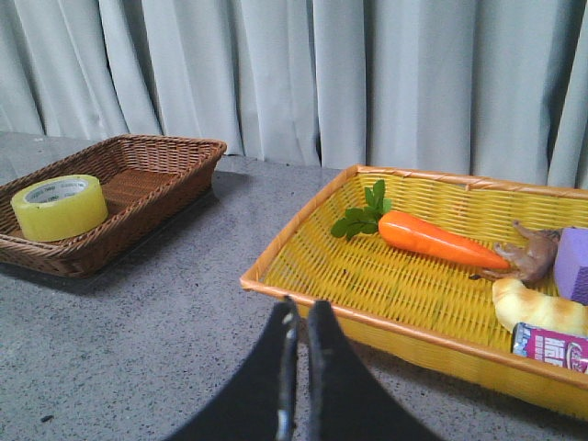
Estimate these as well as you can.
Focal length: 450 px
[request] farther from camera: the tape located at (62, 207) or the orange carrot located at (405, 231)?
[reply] the tape
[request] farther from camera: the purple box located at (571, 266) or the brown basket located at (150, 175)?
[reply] the brown basket
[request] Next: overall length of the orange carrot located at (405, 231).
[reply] 0.141 metres
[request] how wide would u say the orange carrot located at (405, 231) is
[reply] 0.030 metres
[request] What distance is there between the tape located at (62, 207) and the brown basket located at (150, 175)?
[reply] 0.215 metres
